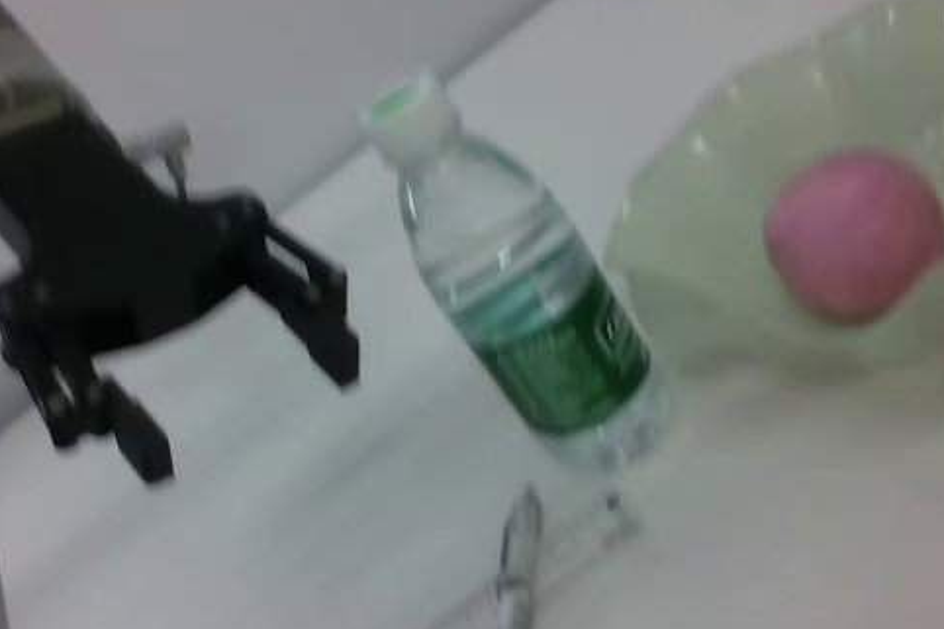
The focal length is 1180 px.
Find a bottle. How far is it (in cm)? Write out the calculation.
Pixel: (506, 265)
Edge pixels: (448, 317), (579, 234)
Size in the image = sqrt((579 - 448)**2 + (317 - 234)**2) = 155 px
Actual size ~ 5.8 cm
Distance = focal length * actual size / size in the image = 1180 * 5.8 / 155 = 44.2 cm
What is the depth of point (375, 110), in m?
0.410
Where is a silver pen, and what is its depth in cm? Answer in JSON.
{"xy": [519, 559], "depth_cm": 46.0}
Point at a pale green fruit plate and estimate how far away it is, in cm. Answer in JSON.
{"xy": [941, 79], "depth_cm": 50.9}
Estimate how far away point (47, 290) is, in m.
0.384
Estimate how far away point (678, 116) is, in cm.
67.6
